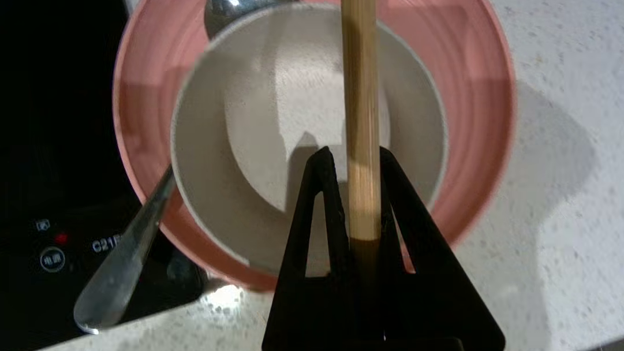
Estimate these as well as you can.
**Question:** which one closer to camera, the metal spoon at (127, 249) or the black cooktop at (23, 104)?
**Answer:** Looking at the metal spoon at (127, 249) and the black cooktop at (23, 104), the camera sits closer to the metal spoon.

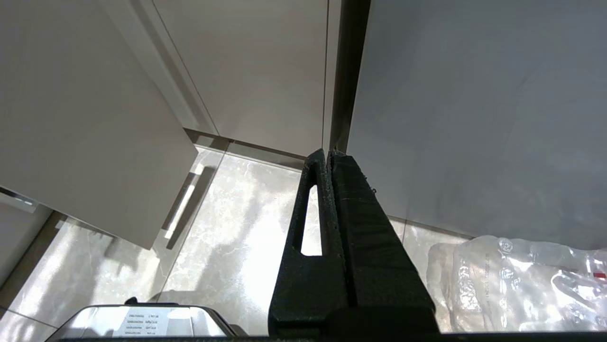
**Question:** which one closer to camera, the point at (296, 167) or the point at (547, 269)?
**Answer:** Looking at the point at (296, 167) and the point at (547, 269), the camera sits closer to the point at (547, 269).

